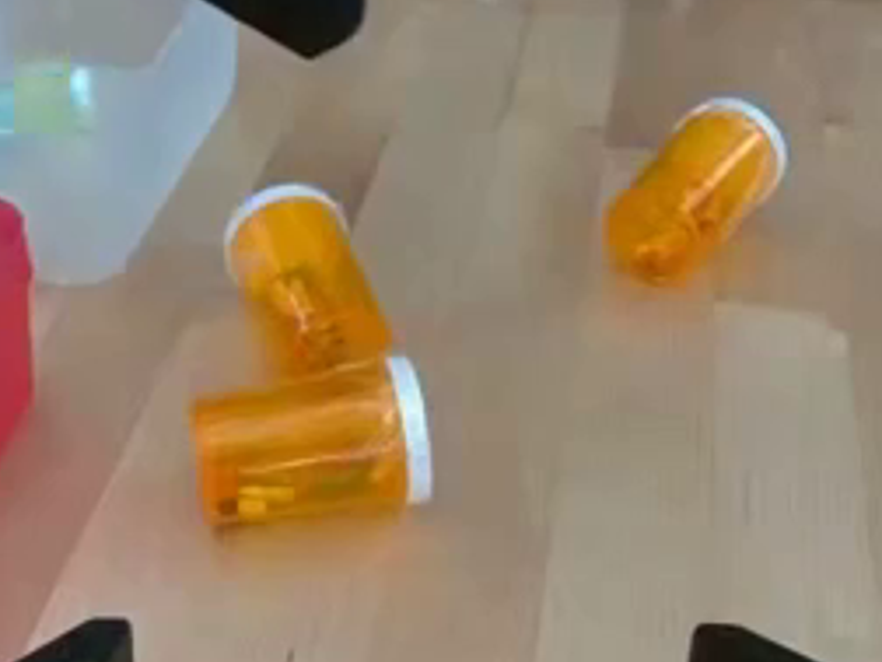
Question: Give me the width of the yellow bottle at <708, 180>, please.
Answer: approximately 4.1 cm

Question: Need to know how long the yellow bottle at <708, 180> is before moving on.
Answer: approximately 8.0 cm

Question: The yellow bottle at <708, 180> to the orange bottle at <288, 257>, how far?
Answer: approximately 16.9 cm

